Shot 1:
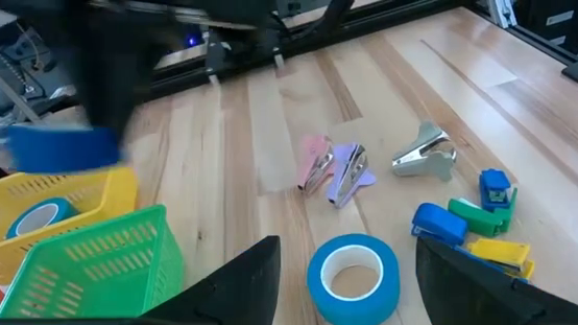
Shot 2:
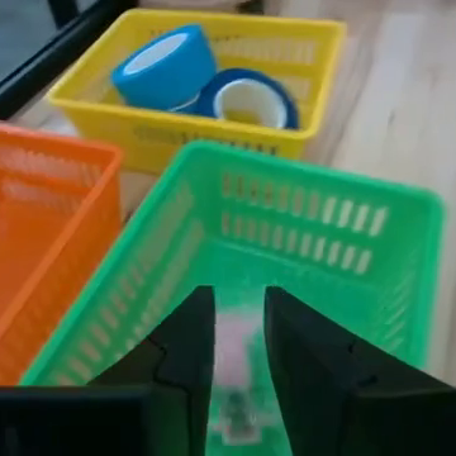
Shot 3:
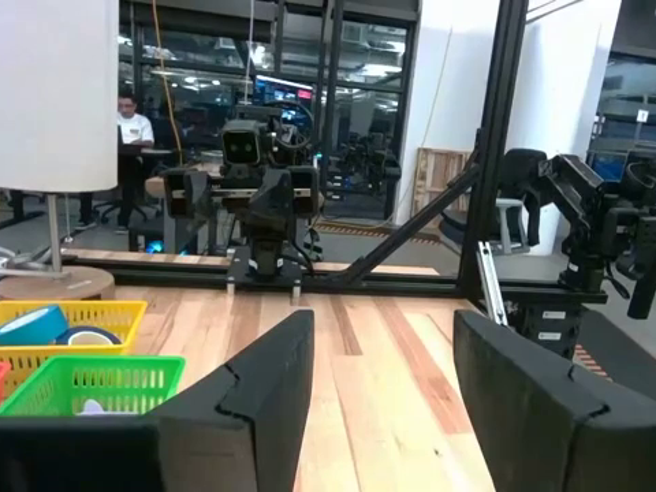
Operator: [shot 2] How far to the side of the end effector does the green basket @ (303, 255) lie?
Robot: 0.040 metres right
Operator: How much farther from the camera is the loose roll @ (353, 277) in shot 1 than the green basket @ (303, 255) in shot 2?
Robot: 0.043 metres
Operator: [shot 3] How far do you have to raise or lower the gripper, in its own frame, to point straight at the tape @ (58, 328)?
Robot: 0.163 metres down
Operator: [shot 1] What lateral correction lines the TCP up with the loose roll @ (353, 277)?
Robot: 0.014 metres right
